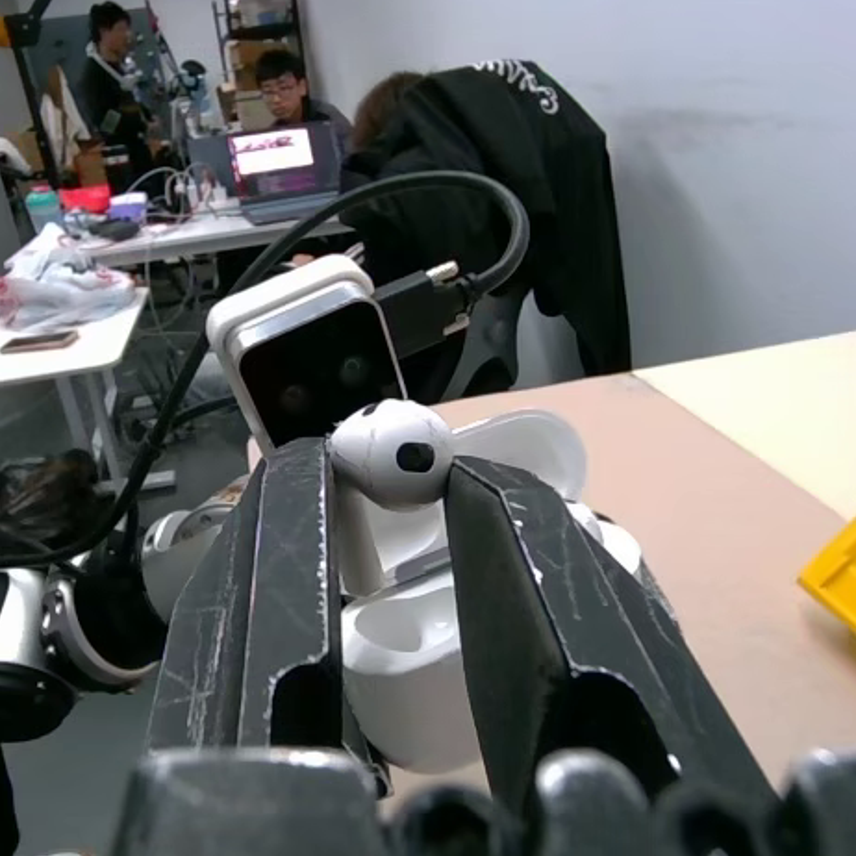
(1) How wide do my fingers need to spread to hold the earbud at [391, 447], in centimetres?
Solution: 1.6
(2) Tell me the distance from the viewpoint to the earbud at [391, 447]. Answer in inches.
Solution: 3.8
